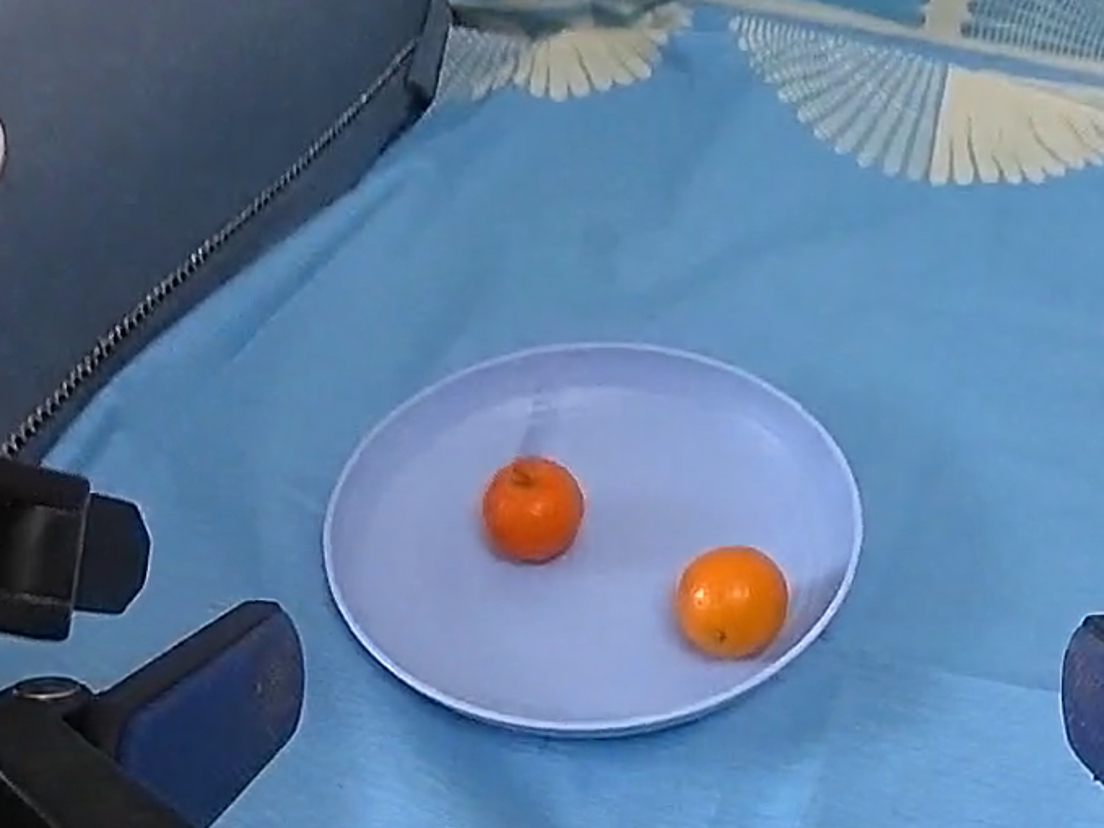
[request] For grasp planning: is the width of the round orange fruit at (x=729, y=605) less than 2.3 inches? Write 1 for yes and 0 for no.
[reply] 1
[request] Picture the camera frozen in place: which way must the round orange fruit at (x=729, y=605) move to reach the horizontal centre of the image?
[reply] left
